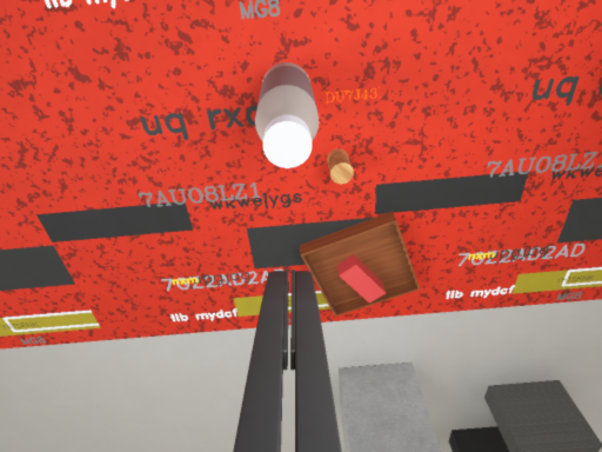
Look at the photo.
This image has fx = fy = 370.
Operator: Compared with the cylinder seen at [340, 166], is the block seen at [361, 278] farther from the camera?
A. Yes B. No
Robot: A
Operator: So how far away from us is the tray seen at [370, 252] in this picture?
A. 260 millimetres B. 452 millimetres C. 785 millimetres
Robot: B
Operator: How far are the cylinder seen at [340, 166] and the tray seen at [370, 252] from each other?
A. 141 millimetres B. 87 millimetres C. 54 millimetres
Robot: A
